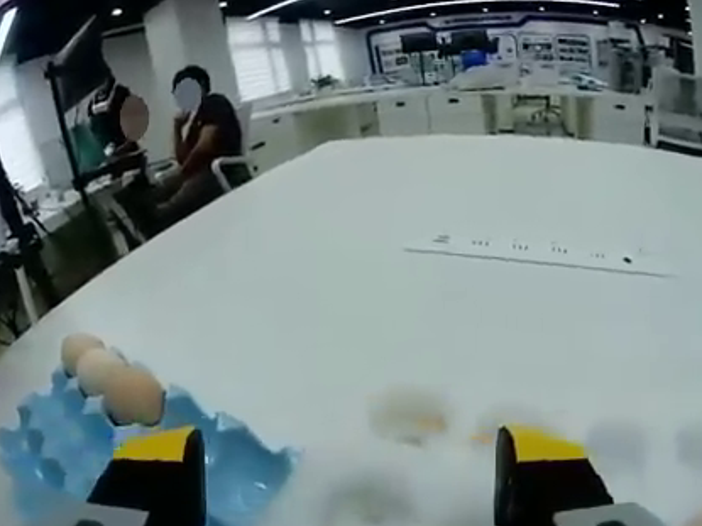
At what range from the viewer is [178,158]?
192.3 centimetres

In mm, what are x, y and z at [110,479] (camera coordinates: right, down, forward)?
(-61, 55, 63)

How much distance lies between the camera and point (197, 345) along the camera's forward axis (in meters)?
0.287

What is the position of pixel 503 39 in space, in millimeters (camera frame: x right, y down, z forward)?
(2531, -3722, 4704)

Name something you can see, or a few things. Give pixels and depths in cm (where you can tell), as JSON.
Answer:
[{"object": "white power strip", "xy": [530, 251], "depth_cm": 32.6}, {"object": "white tray", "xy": [635, 476]}, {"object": "blue egg tray", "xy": [54, 440]}]

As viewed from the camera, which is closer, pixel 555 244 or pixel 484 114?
pixel 555 244

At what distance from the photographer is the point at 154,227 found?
175.7cm

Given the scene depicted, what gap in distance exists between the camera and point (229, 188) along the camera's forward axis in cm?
170.1

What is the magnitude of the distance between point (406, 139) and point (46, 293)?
3.067 ft

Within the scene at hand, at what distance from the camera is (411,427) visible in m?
0.161

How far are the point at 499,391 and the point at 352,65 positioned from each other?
6.896 metres

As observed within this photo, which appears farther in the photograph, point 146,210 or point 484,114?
point 484,114

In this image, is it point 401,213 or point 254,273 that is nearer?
point 254,273

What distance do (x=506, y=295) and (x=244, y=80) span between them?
19.358ft

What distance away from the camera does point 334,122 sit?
3.377m

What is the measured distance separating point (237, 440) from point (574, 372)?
207mm

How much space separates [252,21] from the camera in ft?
16.037

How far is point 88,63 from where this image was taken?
105.9 centimetres
